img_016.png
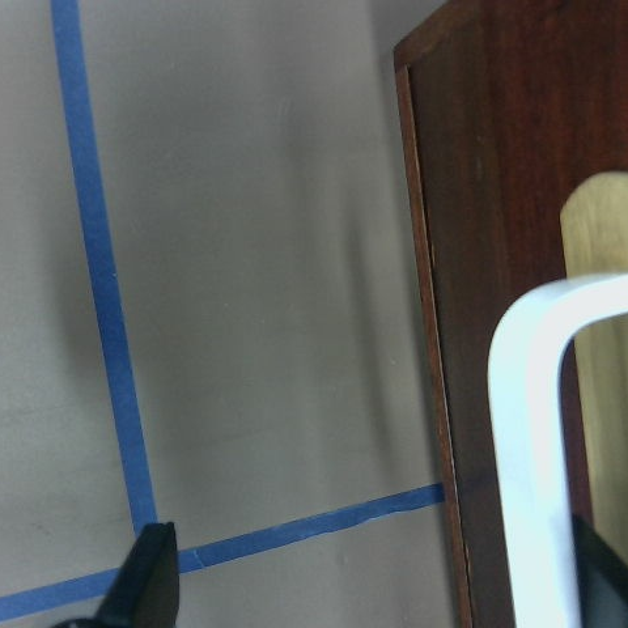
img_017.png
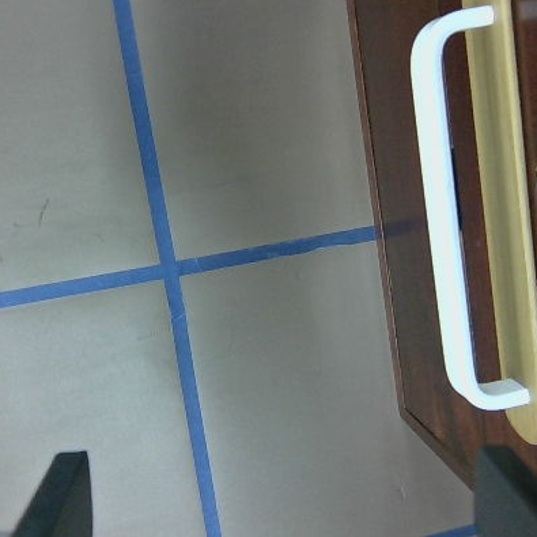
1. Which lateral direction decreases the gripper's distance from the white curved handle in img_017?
right
